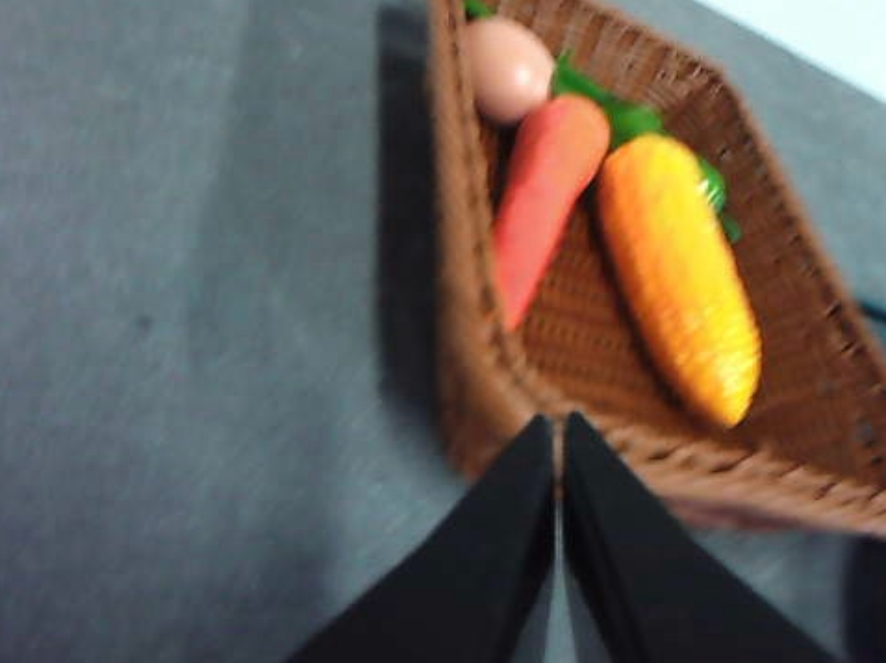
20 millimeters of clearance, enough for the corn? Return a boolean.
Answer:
false
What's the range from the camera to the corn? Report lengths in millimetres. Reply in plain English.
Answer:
Close to 338 millimeters.
